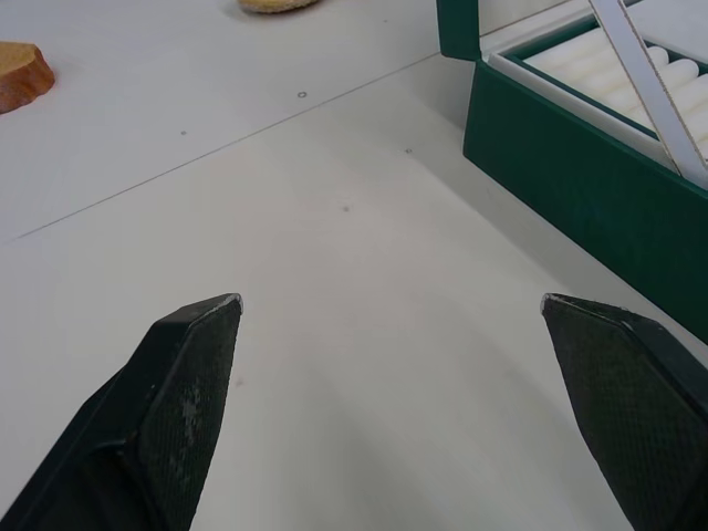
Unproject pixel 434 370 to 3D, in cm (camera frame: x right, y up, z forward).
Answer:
(3.3, -4.2, 17.6)

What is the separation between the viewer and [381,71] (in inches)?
12.76

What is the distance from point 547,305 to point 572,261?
0.126 m

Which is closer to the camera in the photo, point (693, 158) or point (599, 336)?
point (599, 336)

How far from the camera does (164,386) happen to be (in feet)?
0.204

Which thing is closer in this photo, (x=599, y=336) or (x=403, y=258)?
(x=599, y=336)

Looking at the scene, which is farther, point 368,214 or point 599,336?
point 368,214

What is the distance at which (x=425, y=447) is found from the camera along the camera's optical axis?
158 mm

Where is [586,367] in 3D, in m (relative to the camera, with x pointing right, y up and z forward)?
(0.045, -0.020, 0.083)

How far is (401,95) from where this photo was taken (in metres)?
0.302

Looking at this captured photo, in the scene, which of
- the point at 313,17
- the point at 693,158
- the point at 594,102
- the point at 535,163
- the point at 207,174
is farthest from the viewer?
the point at 313,17

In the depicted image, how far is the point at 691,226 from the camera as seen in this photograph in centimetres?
15.9

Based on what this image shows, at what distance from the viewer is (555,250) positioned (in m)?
0.211

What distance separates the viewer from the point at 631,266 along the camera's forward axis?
19.0 cm

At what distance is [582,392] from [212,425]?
7.1 centimetres

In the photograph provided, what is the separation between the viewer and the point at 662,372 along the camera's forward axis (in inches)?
2.54

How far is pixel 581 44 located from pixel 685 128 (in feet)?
0.310

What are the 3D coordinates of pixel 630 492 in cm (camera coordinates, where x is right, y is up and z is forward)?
(4.5, -3.7, 7.0)

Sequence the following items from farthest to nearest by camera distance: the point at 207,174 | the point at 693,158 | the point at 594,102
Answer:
the point at 207,174
the point at 594,102
the point at 693,158

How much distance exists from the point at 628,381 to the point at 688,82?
0.192m

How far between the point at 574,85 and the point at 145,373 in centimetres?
21.4

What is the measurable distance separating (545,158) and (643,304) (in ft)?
0.257

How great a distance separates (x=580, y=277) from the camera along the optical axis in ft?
0.659
